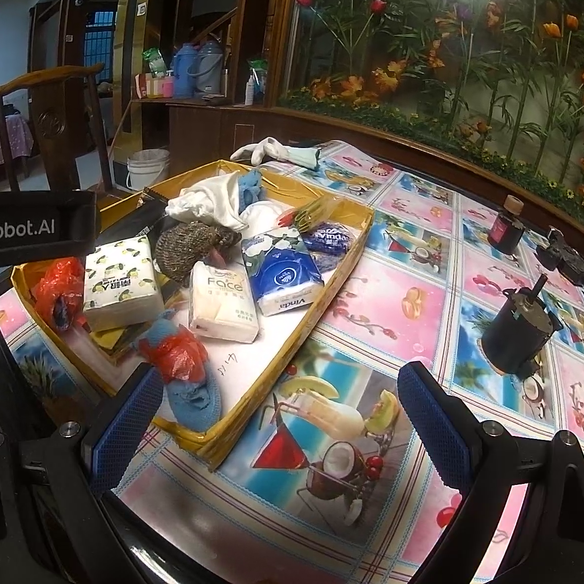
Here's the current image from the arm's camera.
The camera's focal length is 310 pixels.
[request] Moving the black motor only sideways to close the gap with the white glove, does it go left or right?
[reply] left
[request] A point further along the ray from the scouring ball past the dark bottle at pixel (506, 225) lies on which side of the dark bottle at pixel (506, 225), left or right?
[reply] right
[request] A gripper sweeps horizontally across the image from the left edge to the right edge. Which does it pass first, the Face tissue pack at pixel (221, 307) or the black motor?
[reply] the Face tissue pack
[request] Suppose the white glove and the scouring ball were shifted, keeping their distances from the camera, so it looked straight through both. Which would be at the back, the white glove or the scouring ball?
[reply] the white glove
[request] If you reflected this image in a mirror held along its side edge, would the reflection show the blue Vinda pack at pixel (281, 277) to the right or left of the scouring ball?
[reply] left
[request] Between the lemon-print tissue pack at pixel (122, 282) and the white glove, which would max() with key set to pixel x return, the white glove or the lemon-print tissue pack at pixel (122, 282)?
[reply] the white glove
